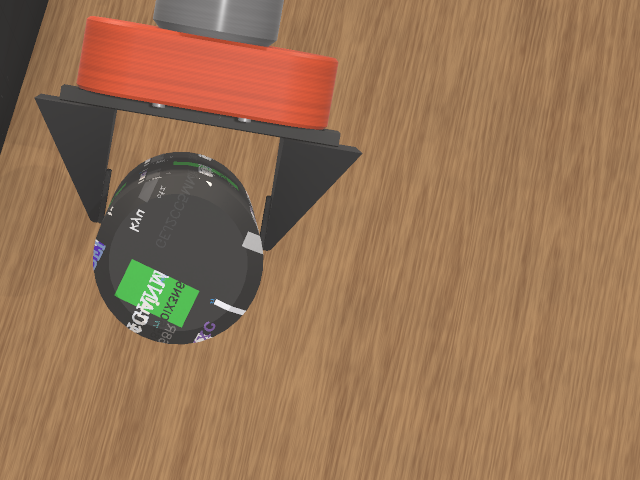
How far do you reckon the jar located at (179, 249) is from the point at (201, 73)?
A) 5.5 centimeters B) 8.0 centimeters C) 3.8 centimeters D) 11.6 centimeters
B) 8.0 centimeters
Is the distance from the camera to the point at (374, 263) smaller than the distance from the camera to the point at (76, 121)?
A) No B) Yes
A) No
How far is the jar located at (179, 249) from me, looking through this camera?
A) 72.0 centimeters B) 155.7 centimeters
A) 72.0 centimeters
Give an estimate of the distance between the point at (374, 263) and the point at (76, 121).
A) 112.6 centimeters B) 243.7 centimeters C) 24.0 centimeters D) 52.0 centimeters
A) 112.6 centimeters
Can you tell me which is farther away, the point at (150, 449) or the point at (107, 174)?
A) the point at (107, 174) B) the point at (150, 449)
B) the point at (150, 449)
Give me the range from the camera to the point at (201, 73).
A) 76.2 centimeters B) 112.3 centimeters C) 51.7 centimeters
A) 76.2 centimeters
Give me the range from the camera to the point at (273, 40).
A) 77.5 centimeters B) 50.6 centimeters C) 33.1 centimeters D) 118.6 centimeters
A) 77.5 centimeters
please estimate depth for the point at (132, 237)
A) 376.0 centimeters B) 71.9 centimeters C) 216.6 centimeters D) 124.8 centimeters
B) 71.9 centimeters
